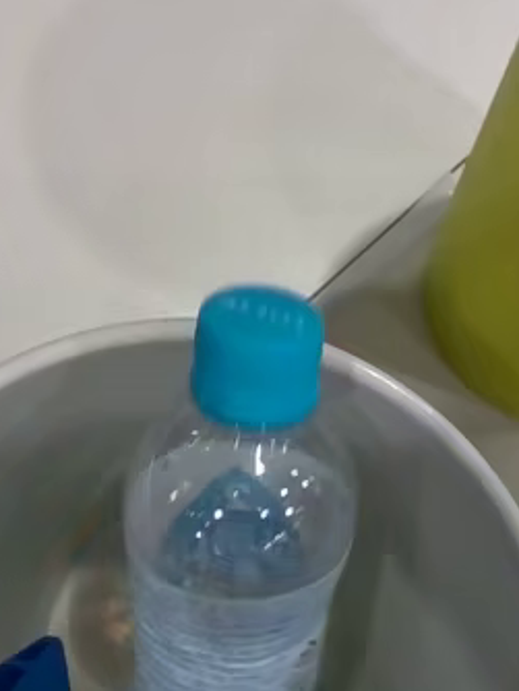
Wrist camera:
Which is closer to the camera if you compare point (433, 669) and point (232, 69)? Answer: Point (433, 669) is closer.
Tell me the distance from the camera to point (42, 38). Answer: 50.7 centimetres from the camera.
Point (356, 133) vs point (400, 578), which is nearer the lens? Answer: Point (400, 578).
